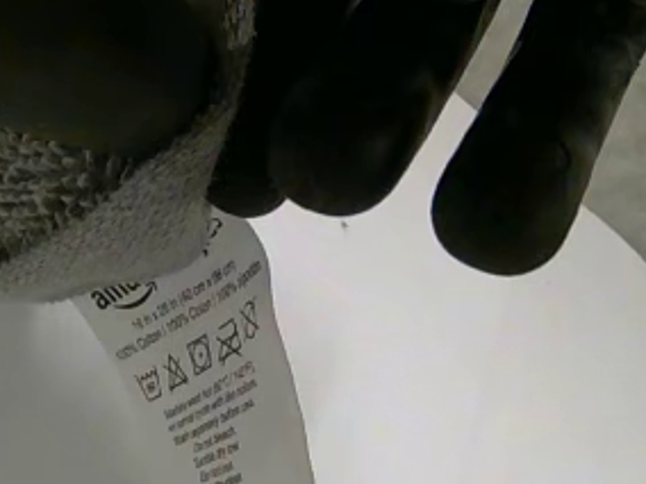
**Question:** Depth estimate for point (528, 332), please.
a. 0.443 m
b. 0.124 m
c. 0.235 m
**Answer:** a

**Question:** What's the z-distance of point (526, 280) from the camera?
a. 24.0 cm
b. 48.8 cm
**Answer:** b

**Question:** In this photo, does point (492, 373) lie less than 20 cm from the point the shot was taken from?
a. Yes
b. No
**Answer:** b

